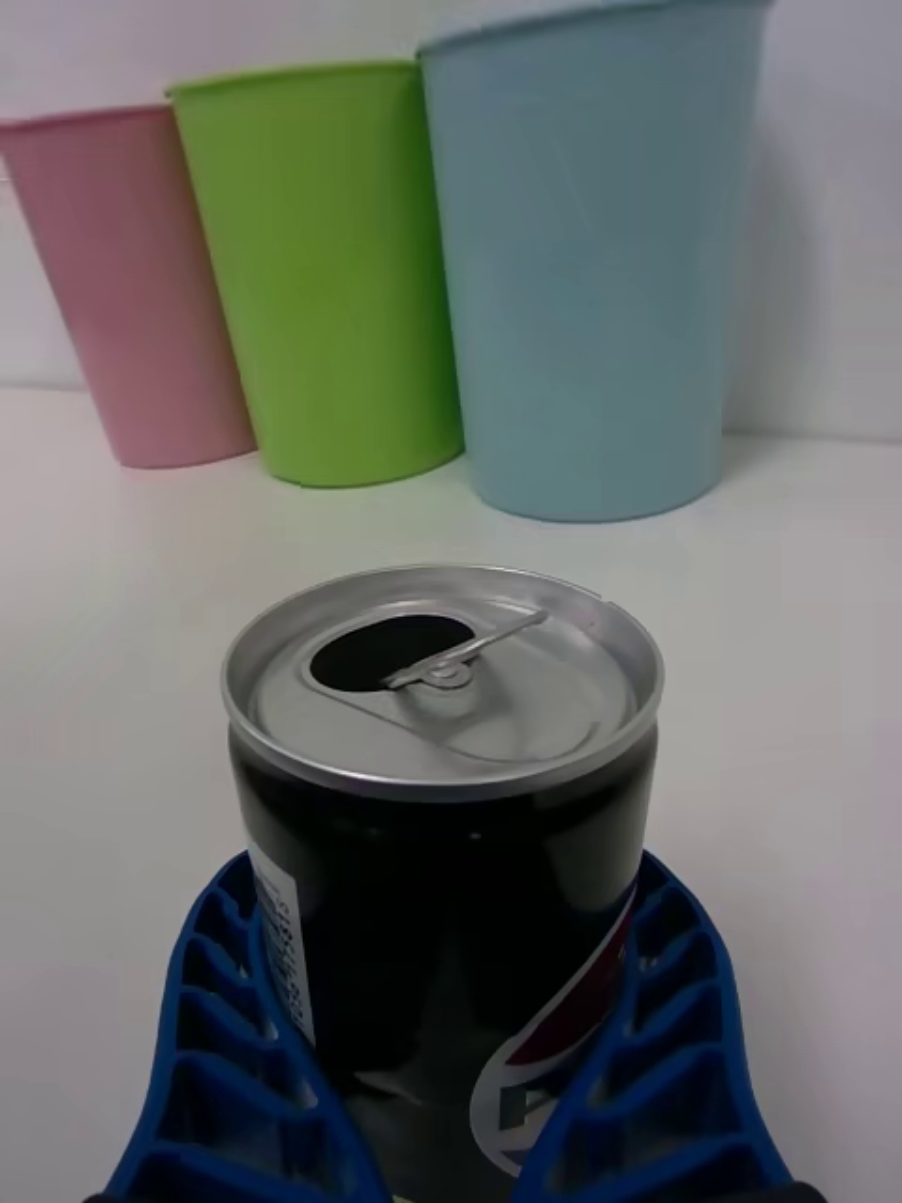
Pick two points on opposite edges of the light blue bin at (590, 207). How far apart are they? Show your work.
Actual size ≈ 13.9 cm
Edge pixels: (446, 260), (731, 260)
Size in pixels = 731 - 446 = 285 px
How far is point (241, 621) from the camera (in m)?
0.346
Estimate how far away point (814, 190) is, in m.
0.406
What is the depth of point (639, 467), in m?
0.381
